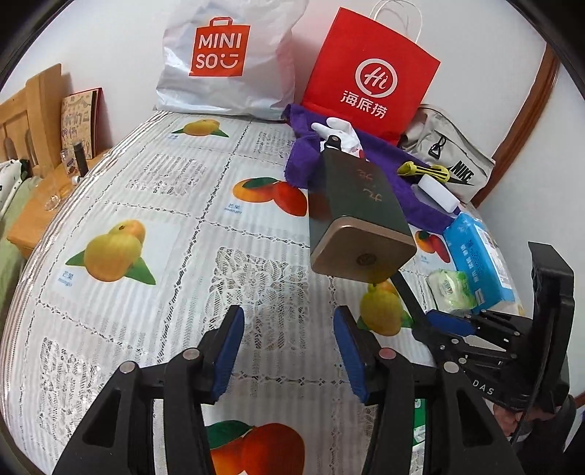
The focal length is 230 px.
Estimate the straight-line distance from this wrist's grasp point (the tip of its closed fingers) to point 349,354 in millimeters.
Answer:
53

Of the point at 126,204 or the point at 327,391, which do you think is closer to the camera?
the point at 327,391

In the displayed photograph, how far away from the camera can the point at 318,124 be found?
1.084 ft

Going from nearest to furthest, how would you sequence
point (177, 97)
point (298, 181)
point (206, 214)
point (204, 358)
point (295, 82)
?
point (204, 358) < point (206, 214) < point (298, 181) < point (177, 97) < point (295, 82)

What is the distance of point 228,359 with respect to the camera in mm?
84

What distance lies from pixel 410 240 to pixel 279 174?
0.17 m

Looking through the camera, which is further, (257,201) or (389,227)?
(257,201)

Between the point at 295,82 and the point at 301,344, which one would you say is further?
the point at 295,82

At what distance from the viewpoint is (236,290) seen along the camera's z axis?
0.532 feet

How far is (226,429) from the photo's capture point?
0.10 metres

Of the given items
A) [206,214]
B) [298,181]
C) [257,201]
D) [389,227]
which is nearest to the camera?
[389,227]

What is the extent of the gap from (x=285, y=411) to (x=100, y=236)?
20.4 cm

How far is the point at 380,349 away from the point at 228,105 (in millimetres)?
385

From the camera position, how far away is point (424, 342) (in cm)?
17.6

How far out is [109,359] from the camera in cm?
10.0

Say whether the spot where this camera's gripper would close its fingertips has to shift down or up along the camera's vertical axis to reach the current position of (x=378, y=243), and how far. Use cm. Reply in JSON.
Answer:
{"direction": "up", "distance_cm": 4.2}

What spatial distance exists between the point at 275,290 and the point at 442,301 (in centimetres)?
19.0

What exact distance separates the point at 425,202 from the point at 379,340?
0.977ft

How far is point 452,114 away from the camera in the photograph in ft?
1.40

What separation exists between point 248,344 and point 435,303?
0.706 ft

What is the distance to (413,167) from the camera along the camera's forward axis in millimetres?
337

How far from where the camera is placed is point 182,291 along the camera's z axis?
0.485ft

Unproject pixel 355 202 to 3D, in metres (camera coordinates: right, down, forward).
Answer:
(0.052, -0.041, 0.168)

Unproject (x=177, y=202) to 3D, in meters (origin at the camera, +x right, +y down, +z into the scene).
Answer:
(-0.107, -0.049, 0.192)

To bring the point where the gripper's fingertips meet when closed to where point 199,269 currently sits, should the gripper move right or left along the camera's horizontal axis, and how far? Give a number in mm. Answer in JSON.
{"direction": "left", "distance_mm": 68}

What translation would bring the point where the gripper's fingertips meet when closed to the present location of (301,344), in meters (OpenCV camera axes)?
(0.009, 0.030, 0.021)

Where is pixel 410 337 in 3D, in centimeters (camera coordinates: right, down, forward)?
(11.6, 8.0, 18.2)
